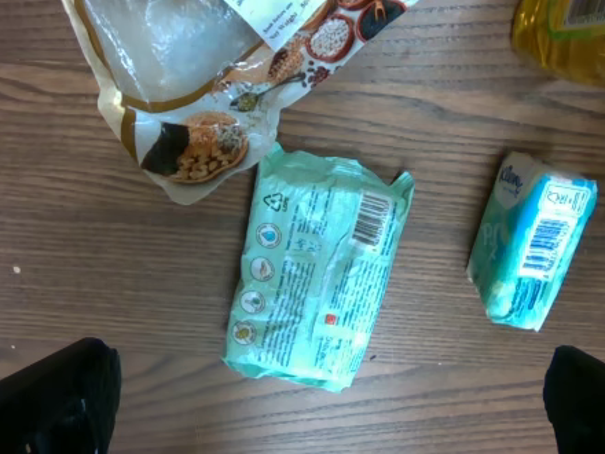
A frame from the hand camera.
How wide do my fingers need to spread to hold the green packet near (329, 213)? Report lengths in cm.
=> approx. 7.5cm
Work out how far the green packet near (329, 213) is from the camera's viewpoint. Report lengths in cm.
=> approx. 21.7cm
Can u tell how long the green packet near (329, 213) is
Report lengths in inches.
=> approx. 4.9in
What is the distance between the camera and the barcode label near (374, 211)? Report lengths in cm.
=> approx. 21.8cm
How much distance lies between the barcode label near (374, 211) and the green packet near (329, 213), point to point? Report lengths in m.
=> approx. 0.022m
